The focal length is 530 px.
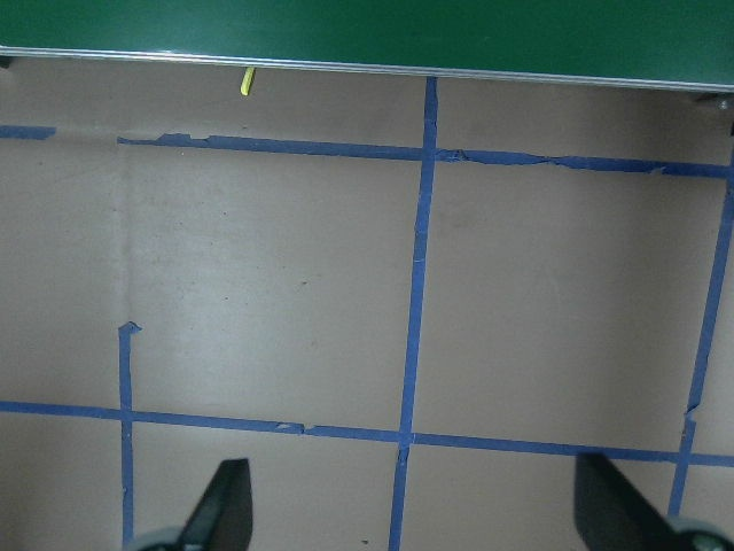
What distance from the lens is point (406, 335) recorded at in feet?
1.453

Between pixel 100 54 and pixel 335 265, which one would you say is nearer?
pixel 100 54

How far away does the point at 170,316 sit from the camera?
0.449m

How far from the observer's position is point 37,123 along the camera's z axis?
1.396ft

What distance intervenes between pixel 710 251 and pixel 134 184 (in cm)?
46.5

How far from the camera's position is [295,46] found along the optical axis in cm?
34.4

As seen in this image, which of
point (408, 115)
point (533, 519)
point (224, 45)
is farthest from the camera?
point (533, 519)

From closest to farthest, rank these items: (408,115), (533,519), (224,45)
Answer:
(224,45) → (408,115) → (533,519)

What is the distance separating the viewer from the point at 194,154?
1.393 ft

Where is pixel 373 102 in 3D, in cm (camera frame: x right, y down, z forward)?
(0.1, -13.3, 41.2)

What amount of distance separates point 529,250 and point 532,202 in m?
0.038

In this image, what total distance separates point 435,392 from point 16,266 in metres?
0.370

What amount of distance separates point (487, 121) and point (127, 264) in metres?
0.315

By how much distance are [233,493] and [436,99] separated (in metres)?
0.348

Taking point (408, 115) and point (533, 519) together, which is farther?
point (533, 519)

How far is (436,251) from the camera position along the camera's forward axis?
1.410 ft

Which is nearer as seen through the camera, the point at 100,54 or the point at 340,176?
the point at 100,54

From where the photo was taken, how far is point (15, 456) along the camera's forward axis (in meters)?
0.478

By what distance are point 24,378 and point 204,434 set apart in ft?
0.544

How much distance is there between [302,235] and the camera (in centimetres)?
43.2

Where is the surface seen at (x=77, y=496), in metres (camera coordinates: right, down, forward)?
(-0.269, 0.202, 0.483)

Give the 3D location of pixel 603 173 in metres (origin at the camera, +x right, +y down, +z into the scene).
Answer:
(0.181, -0.079, 0.414)

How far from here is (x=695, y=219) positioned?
0.416 metres
